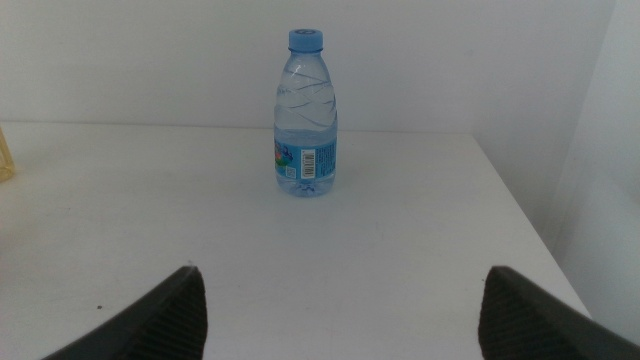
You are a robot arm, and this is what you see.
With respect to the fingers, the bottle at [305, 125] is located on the left.
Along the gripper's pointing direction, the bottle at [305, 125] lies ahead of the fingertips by 334 mm.
